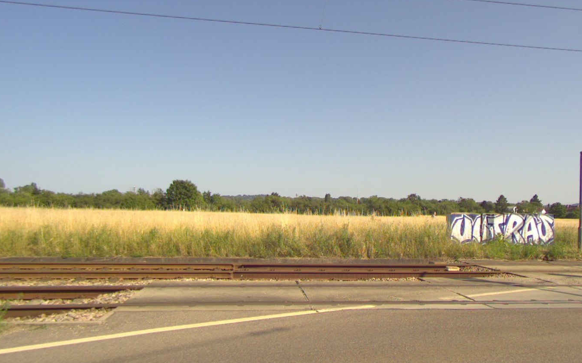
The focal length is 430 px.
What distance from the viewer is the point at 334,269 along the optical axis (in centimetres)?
942

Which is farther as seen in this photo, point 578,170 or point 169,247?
point 578,170

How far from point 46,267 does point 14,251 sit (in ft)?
9.96

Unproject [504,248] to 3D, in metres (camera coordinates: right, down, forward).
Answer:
(6.44, 1.92, 12.43)

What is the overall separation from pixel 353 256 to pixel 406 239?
1.84m

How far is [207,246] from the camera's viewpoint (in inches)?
463

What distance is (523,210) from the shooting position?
1512 centimetres

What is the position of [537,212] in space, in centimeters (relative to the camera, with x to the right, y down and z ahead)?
(908, 109, 1518)

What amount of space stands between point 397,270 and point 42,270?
7.51m

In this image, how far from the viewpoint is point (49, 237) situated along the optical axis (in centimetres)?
1160

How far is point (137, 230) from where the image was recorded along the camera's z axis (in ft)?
39.3

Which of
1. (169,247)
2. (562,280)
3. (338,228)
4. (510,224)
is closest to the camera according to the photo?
(562,280)

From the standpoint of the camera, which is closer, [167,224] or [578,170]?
[167,224]

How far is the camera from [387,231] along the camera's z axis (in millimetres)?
12593

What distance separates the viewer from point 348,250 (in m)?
12.2

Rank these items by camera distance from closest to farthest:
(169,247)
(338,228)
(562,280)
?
(562,280) → (169,247) → (338,228)

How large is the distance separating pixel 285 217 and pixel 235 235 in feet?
6.39

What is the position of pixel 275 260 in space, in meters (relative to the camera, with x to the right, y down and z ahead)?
(-0.38, 1.93, 10.79)

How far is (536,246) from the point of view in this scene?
12.8m

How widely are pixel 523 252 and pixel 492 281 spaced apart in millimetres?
6254

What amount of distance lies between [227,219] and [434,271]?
5884 millimetres

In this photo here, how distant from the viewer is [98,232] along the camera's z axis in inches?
462

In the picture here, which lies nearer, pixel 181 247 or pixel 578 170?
pixel 181 247
